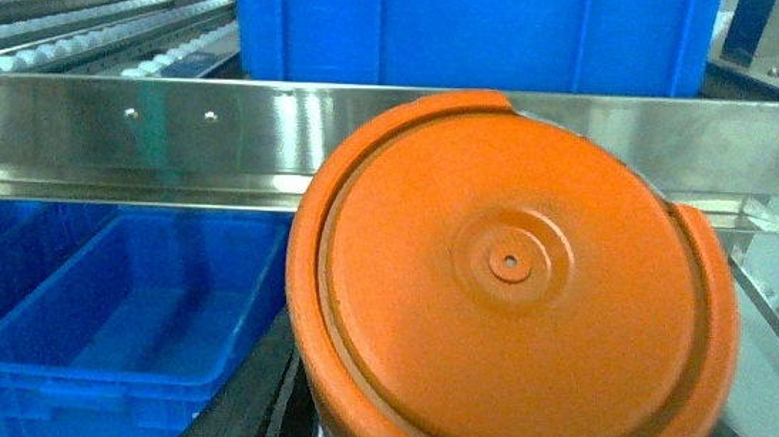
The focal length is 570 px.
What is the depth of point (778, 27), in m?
0.482
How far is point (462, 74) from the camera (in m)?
0.391
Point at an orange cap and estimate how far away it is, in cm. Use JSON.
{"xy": [514, 322], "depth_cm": 6.3}
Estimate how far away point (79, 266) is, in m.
0.900
